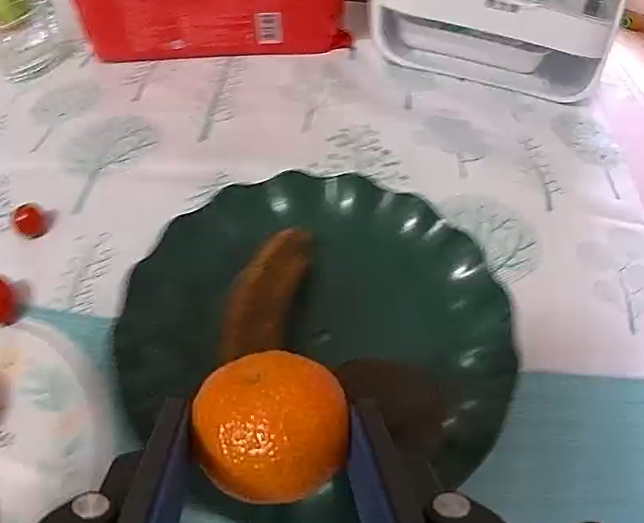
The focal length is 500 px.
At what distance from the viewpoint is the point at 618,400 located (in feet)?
0.912

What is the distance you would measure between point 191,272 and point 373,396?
14.9cm

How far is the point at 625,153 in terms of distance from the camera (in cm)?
43.0

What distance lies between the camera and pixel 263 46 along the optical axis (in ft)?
1.598

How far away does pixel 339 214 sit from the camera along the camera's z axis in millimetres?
340

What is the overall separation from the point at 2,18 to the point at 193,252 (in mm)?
533

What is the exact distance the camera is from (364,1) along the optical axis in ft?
1.944

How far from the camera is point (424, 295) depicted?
30.9 centimetres

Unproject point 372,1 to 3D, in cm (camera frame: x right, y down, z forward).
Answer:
(5.5, -25.6, 43.5)

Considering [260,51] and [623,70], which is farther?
[623,70]

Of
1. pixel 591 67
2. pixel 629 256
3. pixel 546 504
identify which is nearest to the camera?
pixel 546 504

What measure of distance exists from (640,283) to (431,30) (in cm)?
30.8

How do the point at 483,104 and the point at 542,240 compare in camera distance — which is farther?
the point at 483,104

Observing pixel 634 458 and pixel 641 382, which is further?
pixel 641 382

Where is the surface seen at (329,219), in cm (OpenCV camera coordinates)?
(0.5, -2.9, 33.9)

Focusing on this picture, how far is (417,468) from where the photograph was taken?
0.293 ft

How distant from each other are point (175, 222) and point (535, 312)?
9.95 inches

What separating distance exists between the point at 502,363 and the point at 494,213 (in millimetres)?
144

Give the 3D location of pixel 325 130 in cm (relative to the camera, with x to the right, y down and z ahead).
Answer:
(0.4, -11.5, 42.0)

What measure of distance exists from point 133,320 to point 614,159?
1.489 ft

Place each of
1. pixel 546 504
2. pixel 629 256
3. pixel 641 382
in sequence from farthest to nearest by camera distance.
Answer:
pixel 629 256, pixel 641 382, pixel 546 504

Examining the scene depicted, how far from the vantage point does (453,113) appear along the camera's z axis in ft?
1.456

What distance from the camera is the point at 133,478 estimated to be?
79mm
